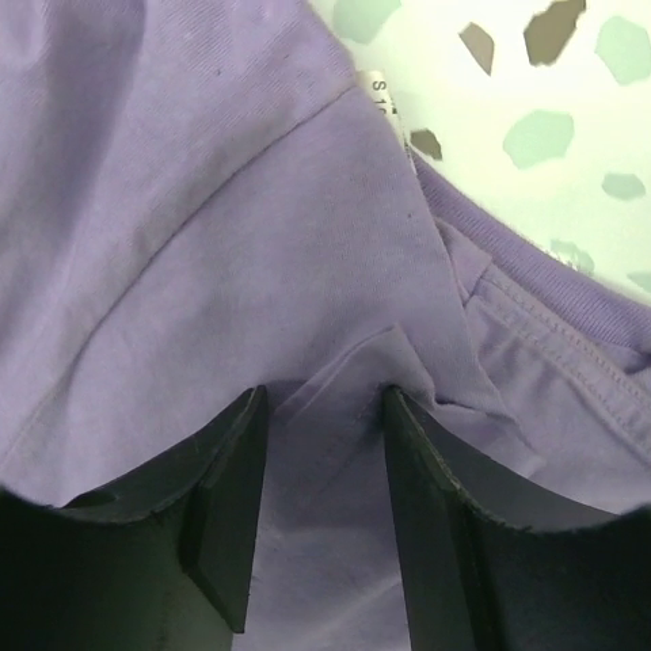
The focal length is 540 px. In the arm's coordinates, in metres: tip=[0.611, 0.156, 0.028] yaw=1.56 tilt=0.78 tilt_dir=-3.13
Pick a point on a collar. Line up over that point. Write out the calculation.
Collar: pixel (589, 339)
Where the gripper would land: (323, 397)
Offset right in the image ~ 0.074 m
Offset up in the image ~ 0.016 m
Image right, in the arm's axes = (cos(yaw), sin(yaw)) = (cos(1.56), sin(1.56)) = (0.011, 1.000)
Image up, in the arm's axes = (-sin(yaw), cos(yaw)) = (-1.000, 0.011)
Move = offset right * image right + offset up * image up = 0.074 * (0.011, 1.000) + 0.016 * (-1.000, 0.011) = (-0.015, 0.074) m
New position = tip + move = (0.611, 0.156) + (-0.015, 0.074) = (0.596, 0.230) m
Distance to move = sqrt((-0.015)**2 + 0.074**2) = 0.076 m
Lined up before the move (within 0.02 m)? 0.076 >= 0.02, so no
